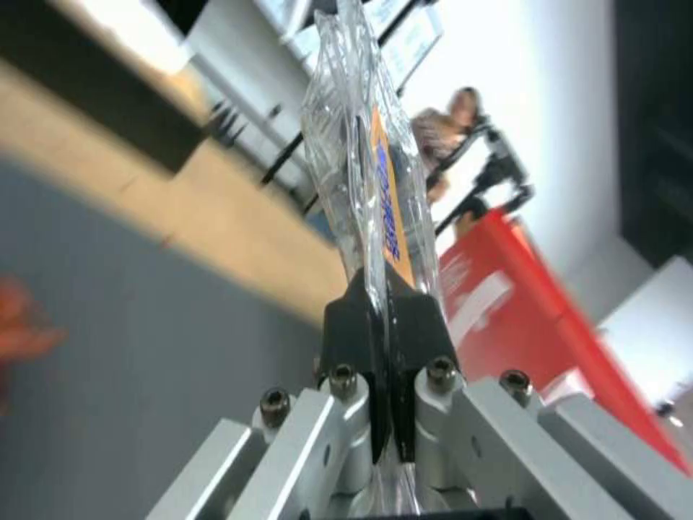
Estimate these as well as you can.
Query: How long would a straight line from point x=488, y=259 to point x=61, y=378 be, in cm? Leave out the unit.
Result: 40.3
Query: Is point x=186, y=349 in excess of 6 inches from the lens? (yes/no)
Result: Yes.
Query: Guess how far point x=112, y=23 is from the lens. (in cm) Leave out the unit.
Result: 37.9
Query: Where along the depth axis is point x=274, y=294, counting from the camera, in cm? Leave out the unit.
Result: 54.5
